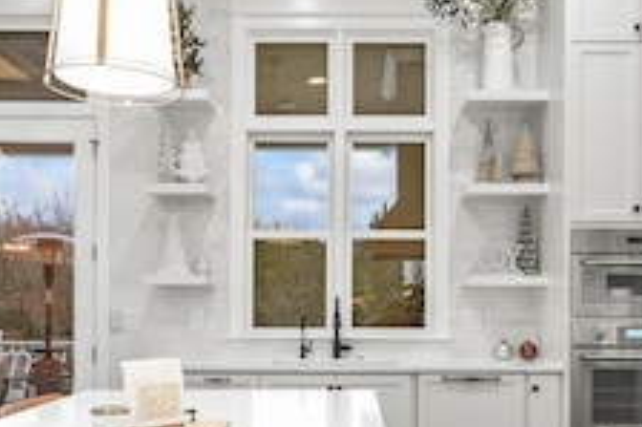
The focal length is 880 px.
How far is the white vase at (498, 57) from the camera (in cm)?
485.5
